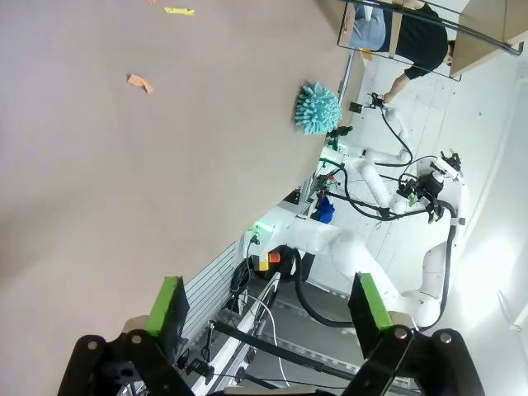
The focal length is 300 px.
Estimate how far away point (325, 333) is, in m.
2.56
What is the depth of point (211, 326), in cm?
93.8
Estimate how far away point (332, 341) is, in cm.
249.6
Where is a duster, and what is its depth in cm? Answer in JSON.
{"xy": [318, 106], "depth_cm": 58.2}
